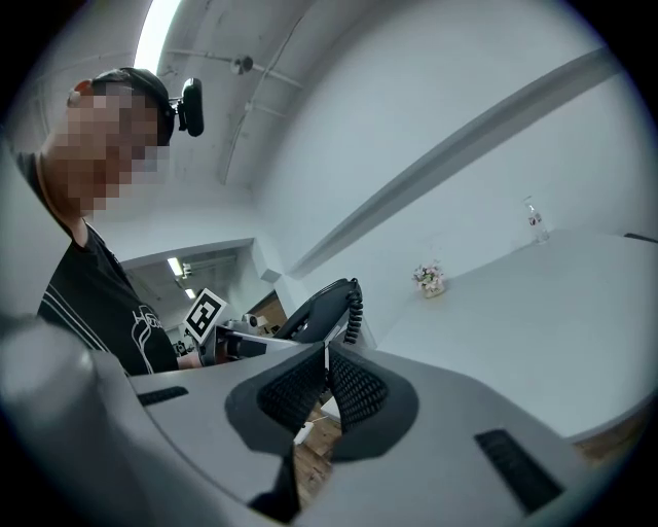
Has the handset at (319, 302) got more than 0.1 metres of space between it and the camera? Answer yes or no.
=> Yes
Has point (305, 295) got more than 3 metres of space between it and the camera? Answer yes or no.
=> No
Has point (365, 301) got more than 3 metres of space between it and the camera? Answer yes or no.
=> No
